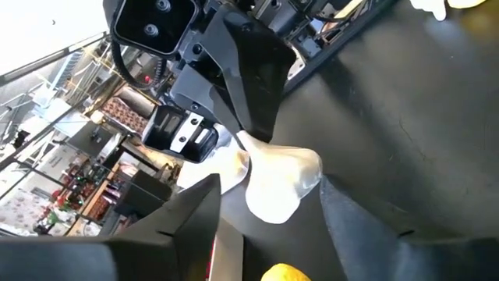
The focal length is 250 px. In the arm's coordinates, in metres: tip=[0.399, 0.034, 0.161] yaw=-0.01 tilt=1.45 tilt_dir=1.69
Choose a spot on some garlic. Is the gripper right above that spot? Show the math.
Garlic: at (277, 183)
Going straight down, the gripper lands at: (274, 187)
Offset right in the picture ≈ 0.006 m
Offset up in the picture ≈ -0.007 m
Picture right, in the arm's axes = (cos(yaw), sin(yaw)) = (cos(-0.01), sin(-0.01)) = (1.000, -0.010)
Picture up, in the arm's axes = (-sin(yaw), cos(yaw)) = (0.010, 1.000)
Move = offset right * picture right + offset up * picture up = 0.006 * (1.000, -0.010) + (-0.007) * (0.010, 1.000) = (0.006, -0.007) m
Target = tip + move = (0.399, 0.034) + (0.006, -0.007) = (0.405, 0.027) m
Length of the move = sqrt(0.006^2 + (-0.007)^2) = 0.009 m
Lined up (within 0.02 m)? 0.009 < 0.02, so yes
